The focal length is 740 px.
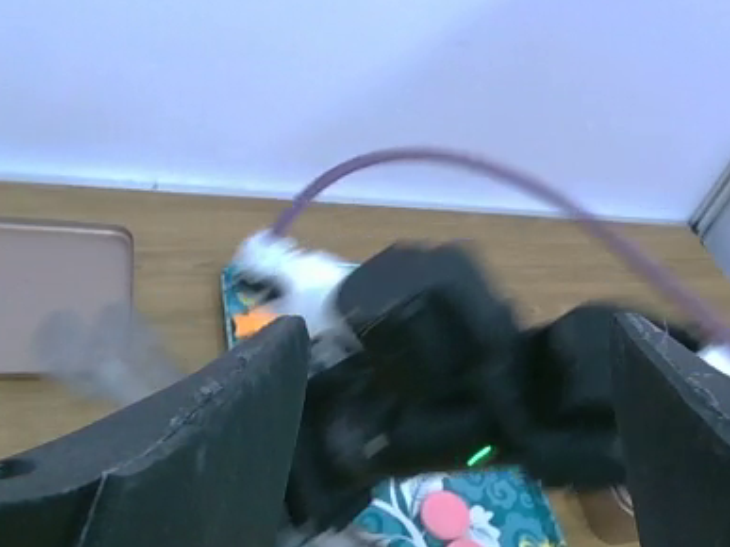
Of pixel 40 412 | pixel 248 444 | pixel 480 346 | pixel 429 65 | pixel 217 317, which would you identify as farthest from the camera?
pixel 429 65

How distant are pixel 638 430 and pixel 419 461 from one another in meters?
0.27

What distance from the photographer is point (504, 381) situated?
0.34 meters

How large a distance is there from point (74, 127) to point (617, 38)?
0.62 m

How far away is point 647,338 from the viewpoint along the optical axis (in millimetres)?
120

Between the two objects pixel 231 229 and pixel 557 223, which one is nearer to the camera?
pixel 231 229

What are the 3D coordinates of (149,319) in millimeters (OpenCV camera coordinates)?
(-197, 42, 719)

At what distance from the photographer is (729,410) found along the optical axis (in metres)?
0.09

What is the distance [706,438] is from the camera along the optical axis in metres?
0.09

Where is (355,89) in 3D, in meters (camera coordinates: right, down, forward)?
(-0.010, -0.207, 0.830)

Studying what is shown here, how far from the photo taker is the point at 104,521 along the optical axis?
7.0 centimetres

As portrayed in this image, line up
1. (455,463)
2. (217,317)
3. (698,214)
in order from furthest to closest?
(698,214) → (217,317) → (455,463)

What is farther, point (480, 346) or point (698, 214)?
point (698, 214)

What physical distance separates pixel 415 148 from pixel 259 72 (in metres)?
0.22

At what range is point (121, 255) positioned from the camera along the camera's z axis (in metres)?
0.77

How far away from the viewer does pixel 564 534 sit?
0.67m

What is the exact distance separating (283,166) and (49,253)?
27.1 cm

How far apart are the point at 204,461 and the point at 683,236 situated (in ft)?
3.76

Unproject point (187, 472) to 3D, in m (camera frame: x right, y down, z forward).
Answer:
(-0.020, 0.023, 0.089)

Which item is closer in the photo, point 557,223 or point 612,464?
point 612,464

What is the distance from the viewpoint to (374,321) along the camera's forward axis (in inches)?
13.13

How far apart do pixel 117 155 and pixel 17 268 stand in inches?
6.70

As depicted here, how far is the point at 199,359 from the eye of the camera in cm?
70.1
